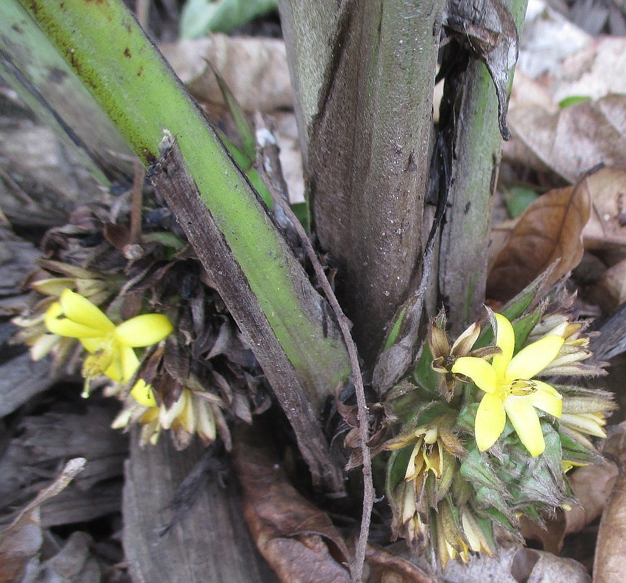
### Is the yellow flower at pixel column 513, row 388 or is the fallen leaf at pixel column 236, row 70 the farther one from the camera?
the fallen leaf

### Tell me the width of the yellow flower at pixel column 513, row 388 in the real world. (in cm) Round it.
3 cm

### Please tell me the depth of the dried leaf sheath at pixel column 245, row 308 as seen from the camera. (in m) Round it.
0.19 m

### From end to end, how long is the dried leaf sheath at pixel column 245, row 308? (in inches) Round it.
3 in

